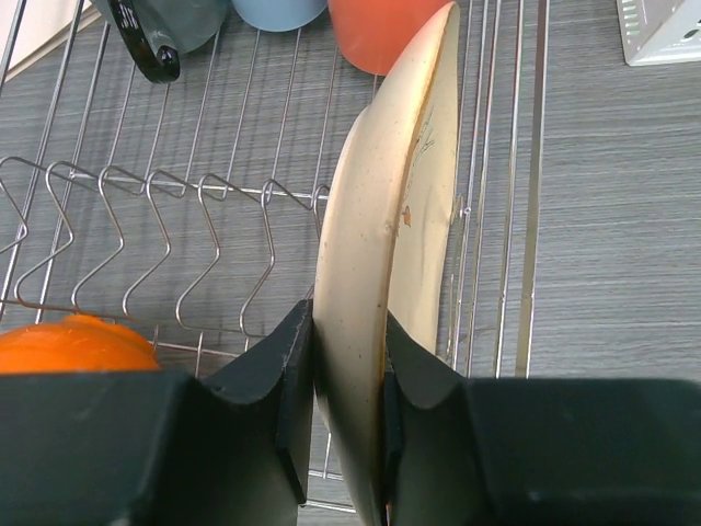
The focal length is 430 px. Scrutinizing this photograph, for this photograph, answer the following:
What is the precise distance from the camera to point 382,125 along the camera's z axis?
0.363ft

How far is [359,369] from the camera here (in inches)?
3.93

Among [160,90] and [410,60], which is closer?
[410,60]

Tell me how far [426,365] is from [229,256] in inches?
9.59

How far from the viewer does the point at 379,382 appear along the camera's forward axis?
0.323 ft

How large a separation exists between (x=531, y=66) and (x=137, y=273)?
0.326m

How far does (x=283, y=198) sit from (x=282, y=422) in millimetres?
245

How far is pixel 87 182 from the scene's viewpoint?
328mm

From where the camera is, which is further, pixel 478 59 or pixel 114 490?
pixel 478 59

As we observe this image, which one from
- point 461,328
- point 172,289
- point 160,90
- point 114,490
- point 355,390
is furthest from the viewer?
point 160,90

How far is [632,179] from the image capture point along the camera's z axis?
291mm

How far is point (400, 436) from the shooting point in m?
0.074

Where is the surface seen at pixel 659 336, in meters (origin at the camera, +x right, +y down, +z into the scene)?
(0.198, 0.048, 0.273)

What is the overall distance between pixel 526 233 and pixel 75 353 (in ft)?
0.891

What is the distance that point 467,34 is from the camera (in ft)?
1.047

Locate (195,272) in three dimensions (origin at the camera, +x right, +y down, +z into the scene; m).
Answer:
(-0.113, 0.007, 0.308)

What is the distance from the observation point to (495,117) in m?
0.308
